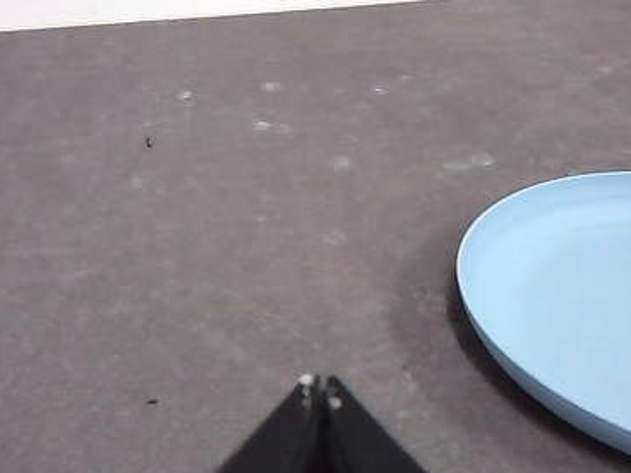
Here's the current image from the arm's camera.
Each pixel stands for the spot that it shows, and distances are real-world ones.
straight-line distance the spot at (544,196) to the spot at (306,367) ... 157 mm
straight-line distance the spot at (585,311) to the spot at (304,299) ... 125 mm
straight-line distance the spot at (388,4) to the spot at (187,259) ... 475 mm
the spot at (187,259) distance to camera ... 392 mm
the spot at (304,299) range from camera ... 361 mm
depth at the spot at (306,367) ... 321 mm
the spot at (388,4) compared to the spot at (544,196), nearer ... The spot at (544,196)
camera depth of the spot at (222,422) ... 295 mm
